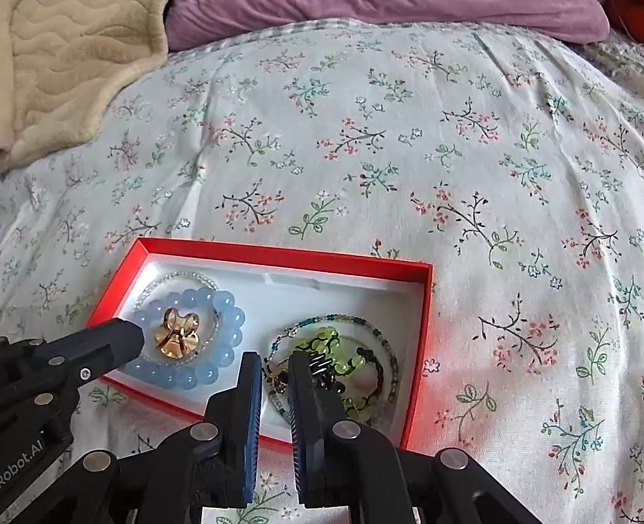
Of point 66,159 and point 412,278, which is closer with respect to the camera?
point 412,278

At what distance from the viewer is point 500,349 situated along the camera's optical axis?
0.19m

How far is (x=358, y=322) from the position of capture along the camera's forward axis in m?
0.18

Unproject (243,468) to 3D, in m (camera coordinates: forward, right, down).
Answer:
(0.068, -0.017, 0.046)

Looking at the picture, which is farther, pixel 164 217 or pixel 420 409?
pixel 164 217

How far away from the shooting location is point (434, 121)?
310 millimetres

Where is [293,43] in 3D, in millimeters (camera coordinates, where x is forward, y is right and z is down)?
(400, -28, -290)

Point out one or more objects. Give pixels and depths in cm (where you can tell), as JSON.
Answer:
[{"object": "red box", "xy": [276, 254], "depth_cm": 19.4}, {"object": "gold ornament", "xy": [176, 336], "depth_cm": 17.9}, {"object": "beige blanket", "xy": [60, 60], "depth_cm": 47.6}, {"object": "blue bead bracelet", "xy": [230, 322]}]

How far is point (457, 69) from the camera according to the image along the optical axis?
32.7cm

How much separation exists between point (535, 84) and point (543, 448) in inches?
13.86

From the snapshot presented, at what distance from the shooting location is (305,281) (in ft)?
0.64

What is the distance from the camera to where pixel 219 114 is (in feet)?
1.16

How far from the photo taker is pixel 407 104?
0.32 metres

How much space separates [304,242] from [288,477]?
16.1 cm

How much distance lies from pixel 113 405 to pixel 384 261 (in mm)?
192

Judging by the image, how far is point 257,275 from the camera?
202 mm

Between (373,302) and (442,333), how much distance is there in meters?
0.06

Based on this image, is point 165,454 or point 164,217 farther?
point 164,217
